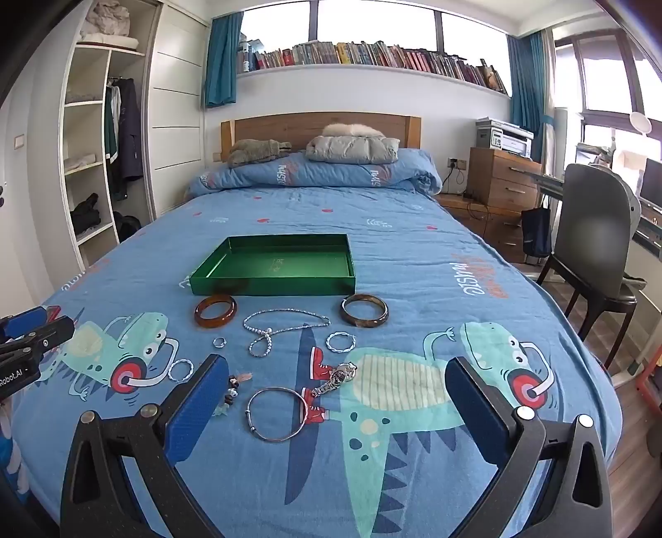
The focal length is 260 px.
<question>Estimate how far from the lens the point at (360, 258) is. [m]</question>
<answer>0.6 m</answer>
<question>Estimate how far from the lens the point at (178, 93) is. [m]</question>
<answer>1.2 m</answer>
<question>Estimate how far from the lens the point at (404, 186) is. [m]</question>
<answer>1.4 m</answer>
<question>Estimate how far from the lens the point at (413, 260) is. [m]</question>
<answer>0.6 m</answer>
